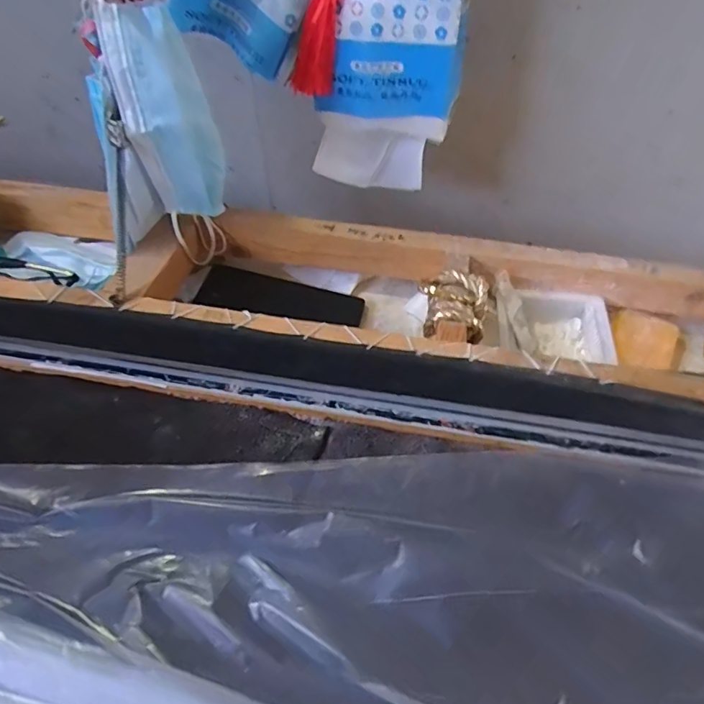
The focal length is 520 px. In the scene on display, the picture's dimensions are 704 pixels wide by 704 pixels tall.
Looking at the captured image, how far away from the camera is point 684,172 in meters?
0.562

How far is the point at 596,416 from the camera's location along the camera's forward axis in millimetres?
408

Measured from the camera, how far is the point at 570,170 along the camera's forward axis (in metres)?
0.594

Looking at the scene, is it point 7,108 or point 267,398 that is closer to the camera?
point 267,398

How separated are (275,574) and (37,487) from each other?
0.621ft

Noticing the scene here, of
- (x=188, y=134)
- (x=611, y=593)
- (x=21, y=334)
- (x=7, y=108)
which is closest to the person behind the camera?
(x=611, y=593)

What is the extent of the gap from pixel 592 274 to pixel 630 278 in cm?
3.8

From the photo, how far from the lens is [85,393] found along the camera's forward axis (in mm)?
459

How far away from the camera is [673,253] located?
2.010ft

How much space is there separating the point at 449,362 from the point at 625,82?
363 mm

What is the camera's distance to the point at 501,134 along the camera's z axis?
581mm

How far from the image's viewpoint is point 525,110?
0.556m

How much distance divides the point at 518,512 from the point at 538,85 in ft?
1.397

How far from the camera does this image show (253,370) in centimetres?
44.1

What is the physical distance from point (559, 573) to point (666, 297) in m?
0.290

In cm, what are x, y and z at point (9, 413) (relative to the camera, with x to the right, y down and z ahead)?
(-29.9, 5.3, 45.7)

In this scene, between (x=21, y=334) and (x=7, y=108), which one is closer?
(x=21, y=334)

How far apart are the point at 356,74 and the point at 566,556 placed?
1.376 feet

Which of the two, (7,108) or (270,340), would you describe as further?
(7,108)

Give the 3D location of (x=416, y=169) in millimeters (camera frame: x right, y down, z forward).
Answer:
(62, -174, 497)

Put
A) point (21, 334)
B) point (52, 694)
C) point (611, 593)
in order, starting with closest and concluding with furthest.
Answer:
point (52, 694) → point (611, 593) → point (21, 334)

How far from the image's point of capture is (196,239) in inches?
20.25

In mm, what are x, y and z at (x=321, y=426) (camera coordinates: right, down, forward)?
(-27, 65, 451)
